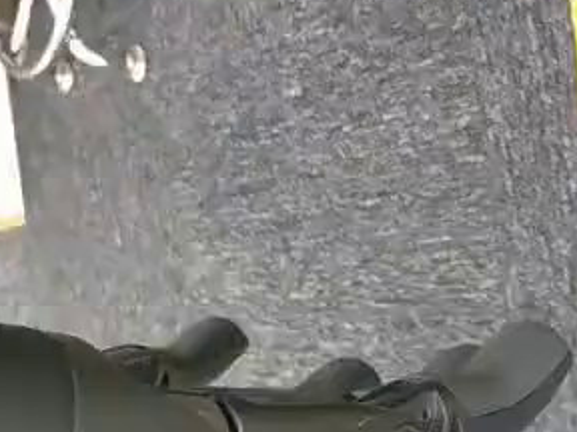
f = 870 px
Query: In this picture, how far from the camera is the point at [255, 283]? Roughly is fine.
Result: Around 97 cm
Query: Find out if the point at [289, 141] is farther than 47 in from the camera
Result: No
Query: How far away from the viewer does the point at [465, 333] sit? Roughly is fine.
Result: Around 76 cm
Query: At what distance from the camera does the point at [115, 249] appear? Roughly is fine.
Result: Around 120 cm
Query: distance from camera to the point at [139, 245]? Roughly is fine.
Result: Around 115 cm
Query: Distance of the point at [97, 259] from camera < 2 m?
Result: Yes
